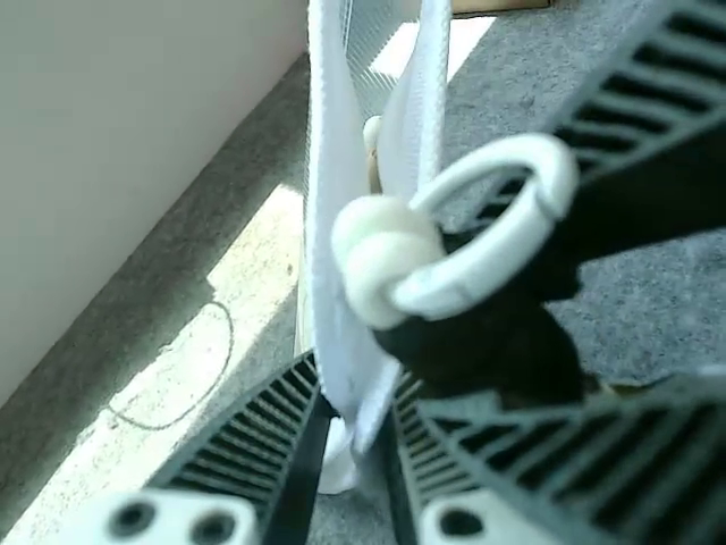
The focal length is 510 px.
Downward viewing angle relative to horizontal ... 47°
